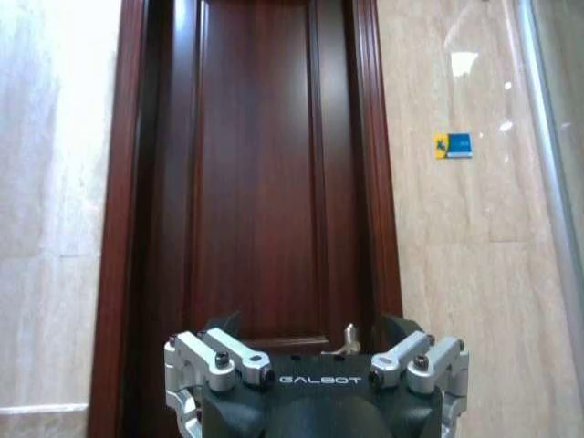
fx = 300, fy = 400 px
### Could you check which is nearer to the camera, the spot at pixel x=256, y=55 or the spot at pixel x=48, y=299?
spot at pixel x=48, y=299

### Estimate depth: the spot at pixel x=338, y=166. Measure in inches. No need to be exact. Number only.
39

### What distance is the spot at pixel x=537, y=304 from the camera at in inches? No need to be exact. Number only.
33

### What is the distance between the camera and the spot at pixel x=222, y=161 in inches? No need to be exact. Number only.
39

